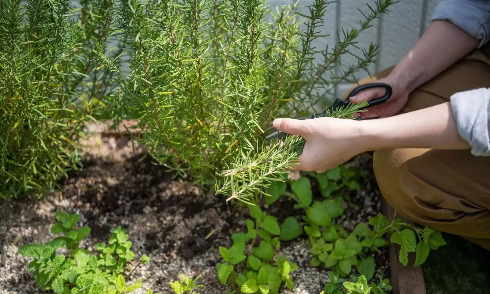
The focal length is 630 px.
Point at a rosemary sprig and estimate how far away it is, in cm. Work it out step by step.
Pixel: (269, 163)
Edges: (217, 192), (364, 101)
Span in pixels = √((364 − 217)² + (192 − 101)²) = 173 px
True span ≈ 21.6 cm
Distance = focal length × true span / span in pixels = 630 × 21.6 / 173 = 78.7 cm
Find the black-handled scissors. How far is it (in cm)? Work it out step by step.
Pixel: (347, 102)
Edges: (265, 137), (391, 87)
Span in pixels = √((391 − 265)² + (137 − 87)²) = 136 px
True span ≈ 19.1 cm
Distance = focal length × true span / span in pixels = 630 × 19.1 / 136 = 88.5 cm
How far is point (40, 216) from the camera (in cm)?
100.3
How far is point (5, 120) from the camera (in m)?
0.88
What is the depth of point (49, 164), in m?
0.98
